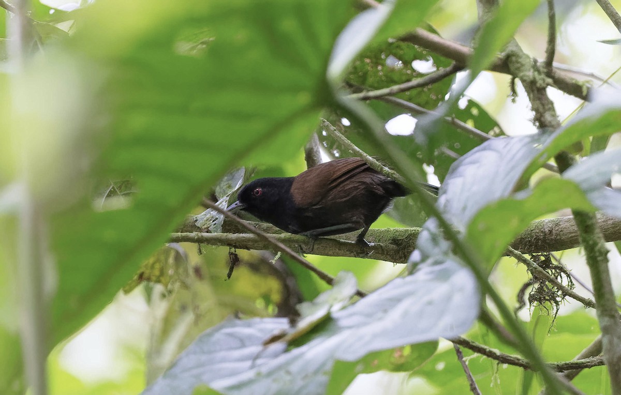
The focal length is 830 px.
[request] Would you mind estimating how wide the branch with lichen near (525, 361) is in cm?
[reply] 0.7
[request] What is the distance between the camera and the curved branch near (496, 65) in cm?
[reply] 68.8
